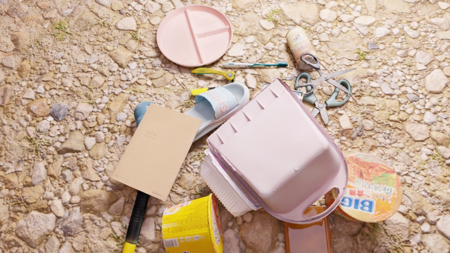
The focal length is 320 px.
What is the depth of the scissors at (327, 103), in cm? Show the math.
Edge pixels: (300, 72), (339, 106)
True size across the line of sight ≈ 14.1 cm
Size in pixels = √((339 − 300)² + (106 − 72)²) = 52 px
Distance from the camera = focal length × true size ÷ size in pixels = 320 × 14.1 ÷ 52 = 86.8 cm
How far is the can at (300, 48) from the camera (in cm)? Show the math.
Edge pixels: (292, 28), (310, 68)
True size across the line of sight ≈ 12.5 cm
Size in pixels = √((310 − 292)² + (68 − 28)²) = 44 px
Distance from the camera = focal length × true size ÷ size in pixels = 320 × 12.5 ÷ 44 = 90.9 cm
